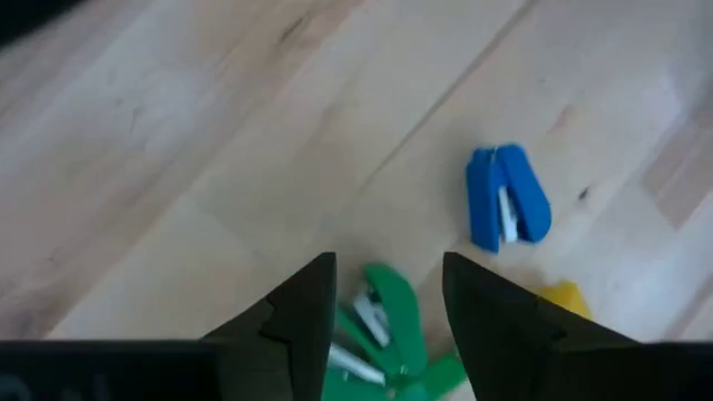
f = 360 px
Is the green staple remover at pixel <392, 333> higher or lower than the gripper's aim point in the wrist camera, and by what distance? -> Down 2.7 centimetres.
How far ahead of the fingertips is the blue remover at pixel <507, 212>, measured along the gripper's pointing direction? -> 2.6 centimetres.
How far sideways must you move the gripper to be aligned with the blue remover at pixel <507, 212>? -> Right 4.4 centimetres.
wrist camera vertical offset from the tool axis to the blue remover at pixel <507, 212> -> Up 0.8 centimetres.
